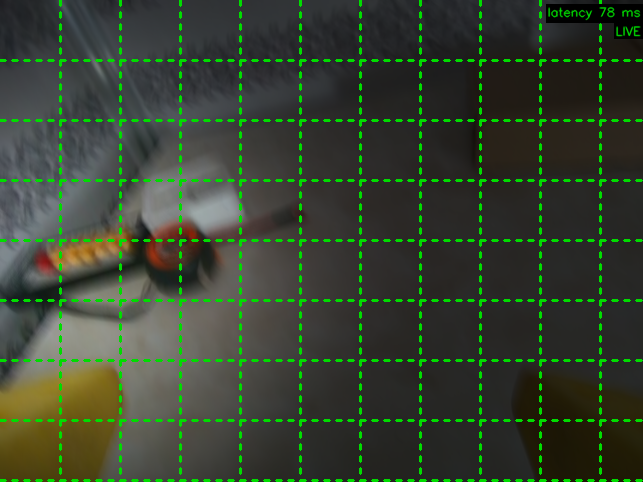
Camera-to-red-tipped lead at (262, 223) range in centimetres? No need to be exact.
37 cm or so.

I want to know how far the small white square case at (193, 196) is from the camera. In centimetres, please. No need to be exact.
Its depth is about 38 cm.

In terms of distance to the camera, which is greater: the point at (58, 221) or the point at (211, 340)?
Farther: the point at (58, 221)

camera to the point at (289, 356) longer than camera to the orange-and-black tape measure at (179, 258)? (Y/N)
N.

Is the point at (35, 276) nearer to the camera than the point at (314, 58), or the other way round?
The point at (35, 276).

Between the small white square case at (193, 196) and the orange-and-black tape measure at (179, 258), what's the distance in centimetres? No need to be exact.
Somewhere around 9 cm.

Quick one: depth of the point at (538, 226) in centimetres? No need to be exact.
About 30 cm from the camera.

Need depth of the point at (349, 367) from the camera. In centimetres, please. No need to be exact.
25 cm from the camera.

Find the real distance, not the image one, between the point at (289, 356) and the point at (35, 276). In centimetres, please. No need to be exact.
Best guess: 27 cm.

